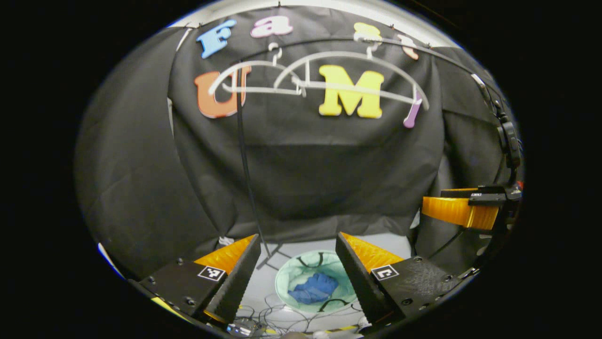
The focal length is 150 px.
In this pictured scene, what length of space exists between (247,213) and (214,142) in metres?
0.552

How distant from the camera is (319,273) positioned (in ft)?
1.524

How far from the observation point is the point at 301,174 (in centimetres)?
75.6

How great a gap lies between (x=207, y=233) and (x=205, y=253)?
0.169 metres

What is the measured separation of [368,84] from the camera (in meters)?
0.540

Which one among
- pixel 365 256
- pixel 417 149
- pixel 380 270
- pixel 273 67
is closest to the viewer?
pixel 380 270

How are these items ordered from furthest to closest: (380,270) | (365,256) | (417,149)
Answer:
(417,149) → (365,256) → (380,270)

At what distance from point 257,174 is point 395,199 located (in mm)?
857

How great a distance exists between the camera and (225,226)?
36.18 inches

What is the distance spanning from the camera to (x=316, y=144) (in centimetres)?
68.1

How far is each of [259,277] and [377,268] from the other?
86.5cm

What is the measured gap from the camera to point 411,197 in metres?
0.798

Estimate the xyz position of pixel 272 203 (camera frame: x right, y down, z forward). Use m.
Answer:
(-0.164, 0.199, 0.831)

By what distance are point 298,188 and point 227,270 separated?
0.729 m

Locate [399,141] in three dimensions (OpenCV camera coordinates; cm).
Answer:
(52.5, -18.9, 66.1)

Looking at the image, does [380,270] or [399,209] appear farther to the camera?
[399,209]

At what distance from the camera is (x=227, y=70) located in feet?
1.553

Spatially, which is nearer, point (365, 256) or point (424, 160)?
point (365, 256)

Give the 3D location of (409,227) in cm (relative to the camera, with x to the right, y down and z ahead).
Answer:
(81.2, 46.9, 83.8)

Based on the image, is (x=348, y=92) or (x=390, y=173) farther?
(x=390, y=173)

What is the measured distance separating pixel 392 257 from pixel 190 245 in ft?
3.602

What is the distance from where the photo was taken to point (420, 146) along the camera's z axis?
660 mm

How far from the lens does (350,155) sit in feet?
2.329
